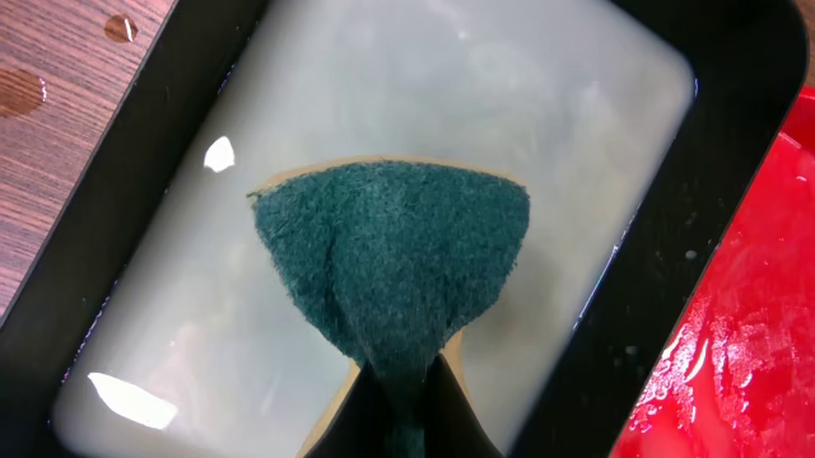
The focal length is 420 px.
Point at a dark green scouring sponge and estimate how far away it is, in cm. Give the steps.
Location: (391, 234)
Endpoints: (324, 334), (527, 200)
Span in pixels = sqrt((527 - 324)^2 + (334 - 200)^2) = 243 px
True span ≈ 5.0 cm
Depth = focal length * true span / span in pixels = 420 * 5.0 / 243 = 8.6 cm
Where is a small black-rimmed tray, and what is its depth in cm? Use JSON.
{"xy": [740, 38], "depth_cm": 15.6}
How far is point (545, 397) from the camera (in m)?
0.17
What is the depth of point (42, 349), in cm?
12.9
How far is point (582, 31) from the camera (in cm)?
17.1
